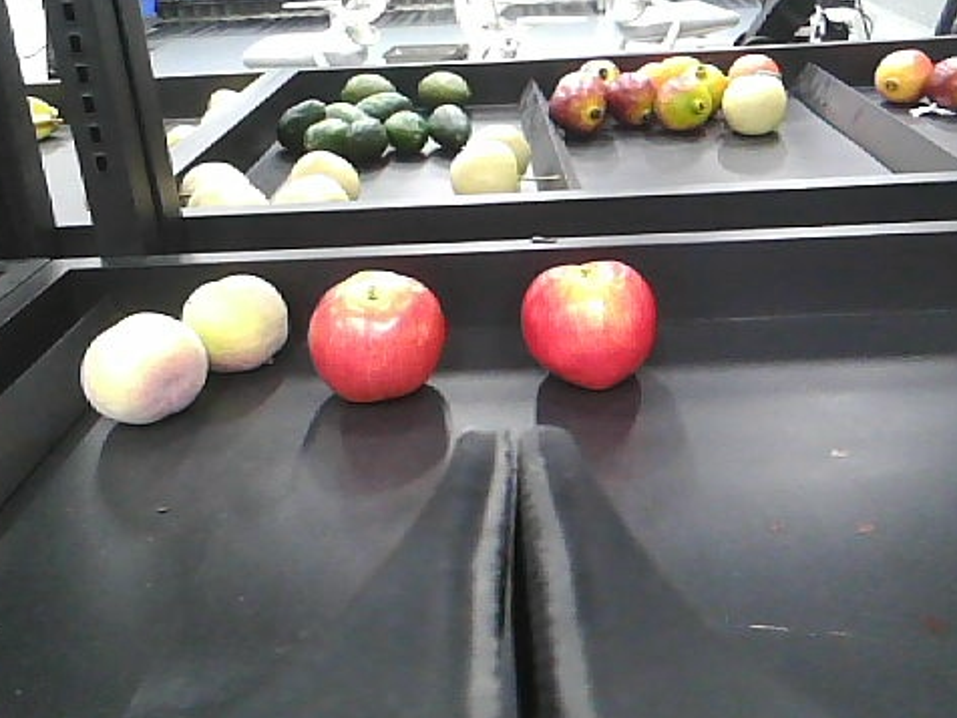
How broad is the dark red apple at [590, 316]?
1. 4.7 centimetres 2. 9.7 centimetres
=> 2.
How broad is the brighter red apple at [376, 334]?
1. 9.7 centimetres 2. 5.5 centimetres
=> 1.
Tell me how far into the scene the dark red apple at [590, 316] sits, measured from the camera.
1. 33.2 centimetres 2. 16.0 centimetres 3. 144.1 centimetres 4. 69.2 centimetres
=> 4.
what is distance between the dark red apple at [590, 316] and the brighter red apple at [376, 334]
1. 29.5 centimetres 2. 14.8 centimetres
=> 2.
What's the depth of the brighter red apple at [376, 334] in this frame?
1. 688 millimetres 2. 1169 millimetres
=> 1.
